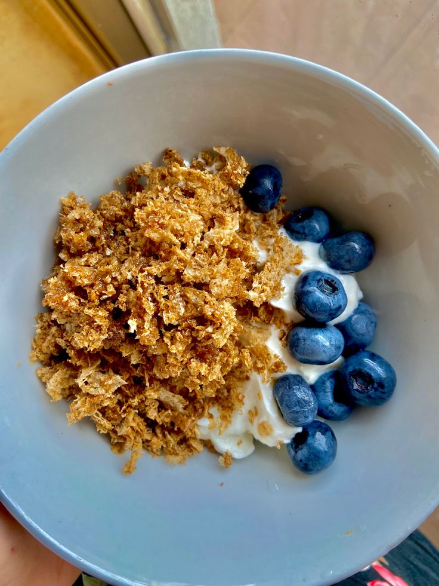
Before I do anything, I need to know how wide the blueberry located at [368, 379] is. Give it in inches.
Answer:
The estimated width of the blueberry located at [368, 379] is 0.6 inches.
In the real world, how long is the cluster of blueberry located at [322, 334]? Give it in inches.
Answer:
Judging from the image, the cluster of blueberry located at [322, 334] is about 3.3 inches long.
